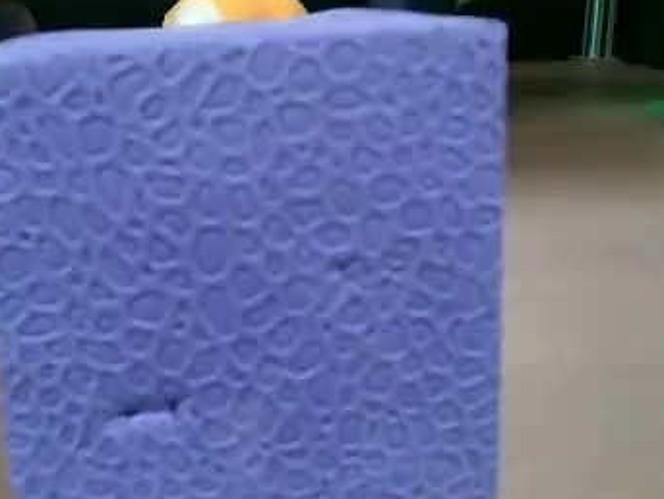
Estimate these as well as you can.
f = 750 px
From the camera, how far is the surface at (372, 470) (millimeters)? 93 mm from the camera.
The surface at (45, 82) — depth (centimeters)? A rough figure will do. Somewhere near 7 cm.
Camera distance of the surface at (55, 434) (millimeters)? The depth is 85 mm.
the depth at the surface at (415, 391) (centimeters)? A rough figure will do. Depth: 9 cm.
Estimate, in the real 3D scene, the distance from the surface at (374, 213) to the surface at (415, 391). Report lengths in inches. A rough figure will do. Looks like 1 in.
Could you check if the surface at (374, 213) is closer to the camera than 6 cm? No.
